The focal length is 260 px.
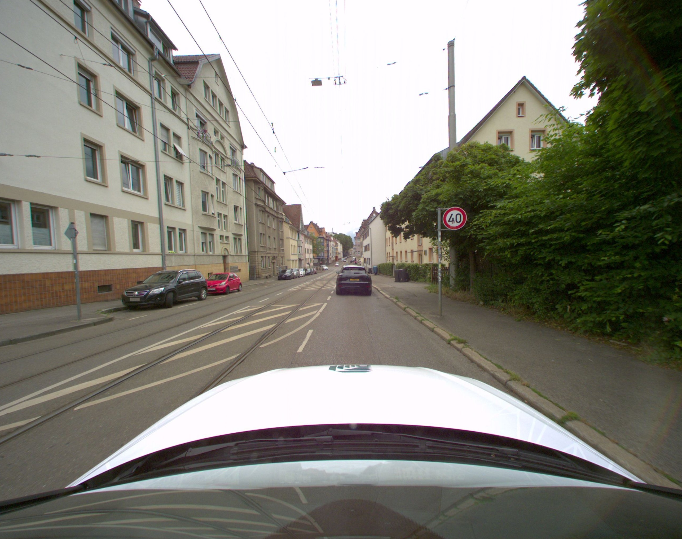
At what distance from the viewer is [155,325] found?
25.2 ft

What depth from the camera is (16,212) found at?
9554 mm

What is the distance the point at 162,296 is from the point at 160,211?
8.29 metres

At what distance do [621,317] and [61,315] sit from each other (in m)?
15.1

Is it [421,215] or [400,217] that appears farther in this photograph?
[400,217]

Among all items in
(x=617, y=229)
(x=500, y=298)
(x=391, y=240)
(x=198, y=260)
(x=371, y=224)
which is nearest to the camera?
(x=617, y=229)

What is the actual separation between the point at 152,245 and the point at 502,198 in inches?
712

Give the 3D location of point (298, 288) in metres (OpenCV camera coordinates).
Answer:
(-3.08, 1.38, 18.65)

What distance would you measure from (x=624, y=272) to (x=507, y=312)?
3.42 m

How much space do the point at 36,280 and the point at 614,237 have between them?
53.9ft

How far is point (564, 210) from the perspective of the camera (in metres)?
4.42

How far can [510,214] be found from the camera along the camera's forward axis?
6.09 m

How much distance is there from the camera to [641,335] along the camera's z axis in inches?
150

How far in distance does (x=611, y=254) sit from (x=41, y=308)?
16838mm

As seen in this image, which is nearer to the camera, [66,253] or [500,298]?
[500,298]

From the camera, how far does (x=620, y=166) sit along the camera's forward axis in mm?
3122

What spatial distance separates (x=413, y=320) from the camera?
7.24m

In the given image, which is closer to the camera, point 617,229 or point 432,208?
point 617,229

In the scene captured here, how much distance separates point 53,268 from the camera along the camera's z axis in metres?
10.5

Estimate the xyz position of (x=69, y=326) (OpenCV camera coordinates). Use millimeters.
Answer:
(-7554, 1573, 7333)

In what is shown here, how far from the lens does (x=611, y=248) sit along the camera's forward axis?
3.79 meters

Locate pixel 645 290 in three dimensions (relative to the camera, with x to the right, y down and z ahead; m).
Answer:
(4.39, 0.29, 3.61)

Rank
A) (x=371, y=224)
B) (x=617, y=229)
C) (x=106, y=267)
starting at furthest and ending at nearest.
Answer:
(x=371, y=224) > (x=106, y=267) > (x=617, y=229)
